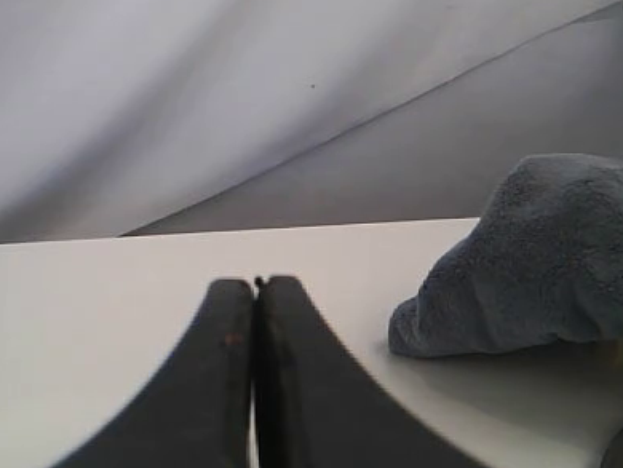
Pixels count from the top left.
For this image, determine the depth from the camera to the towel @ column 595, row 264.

About 334 millimeters

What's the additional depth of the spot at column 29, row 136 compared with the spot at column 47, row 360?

About 226 millimeters

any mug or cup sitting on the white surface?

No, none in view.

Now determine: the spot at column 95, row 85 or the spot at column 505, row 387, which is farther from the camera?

The spot at column 95, row 85

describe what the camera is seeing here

Dark gripper fingers point out over a white tabletop with a bunched-up dark grey cloth on the right and a pale draped sheet behind.

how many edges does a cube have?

A cube has 12 edges.

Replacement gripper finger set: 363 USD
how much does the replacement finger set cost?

The replacement finger set costs 363 USD.

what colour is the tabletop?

The tabletop is white.

